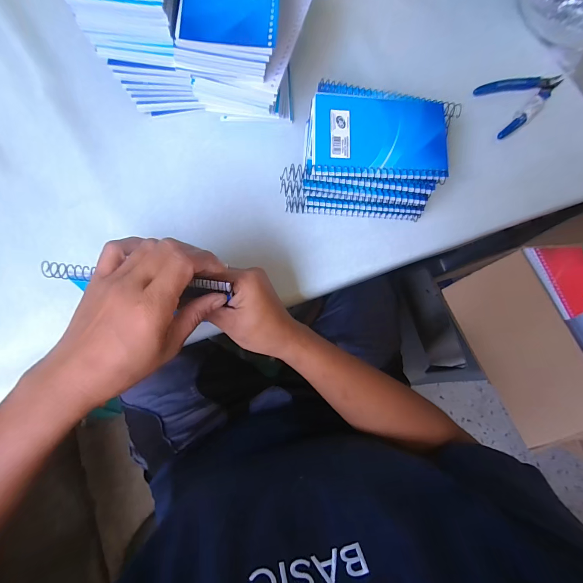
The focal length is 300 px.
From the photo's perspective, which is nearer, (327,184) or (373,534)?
(373,534)

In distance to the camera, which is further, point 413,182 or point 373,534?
point 413,182

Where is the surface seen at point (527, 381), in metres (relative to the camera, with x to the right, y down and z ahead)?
(0.375, 0.143, 0.476)

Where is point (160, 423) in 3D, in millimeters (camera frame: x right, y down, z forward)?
(-185, 186, 425)

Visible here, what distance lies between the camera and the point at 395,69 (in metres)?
0.375

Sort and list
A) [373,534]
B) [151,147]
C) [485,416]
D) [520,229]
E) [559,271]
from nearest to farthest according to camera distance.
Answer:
[373,534] < [151,147] < [559,271] < [520,229] < [485,416]

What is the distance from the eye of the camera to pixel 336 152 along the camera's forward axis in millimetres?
286

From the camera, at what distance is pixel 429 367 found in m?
0.924

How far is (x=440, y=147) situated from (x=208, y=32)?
0.233m

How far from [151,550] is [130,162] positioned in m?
0.362

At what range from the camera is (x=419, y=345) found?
938 millimetres

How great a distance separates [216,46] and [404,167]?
197 mm

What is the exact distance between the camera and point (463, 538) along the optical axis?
0.615ft

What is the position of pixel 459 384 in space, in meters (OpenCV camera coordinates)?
(0.620, 0.344, 1.105)

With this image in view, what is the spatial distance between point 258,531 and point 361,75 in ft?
1.568

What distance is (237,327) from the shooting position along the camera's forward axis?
26.6cm

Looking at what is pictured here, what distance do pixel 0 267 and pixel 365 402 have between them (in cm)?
39.3

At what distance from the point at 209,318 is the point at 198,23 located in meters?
0.249

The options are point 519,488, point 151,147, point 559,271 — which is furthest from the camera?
point 559,271

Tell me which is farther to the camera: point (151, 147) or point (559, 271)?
point (559, 271)

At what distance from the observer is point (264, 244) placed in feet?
1.082

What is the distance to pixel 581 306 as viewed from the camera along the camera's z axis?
1.584 feet

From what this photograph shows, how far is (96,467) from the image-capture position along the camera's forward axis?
1008 millimetres
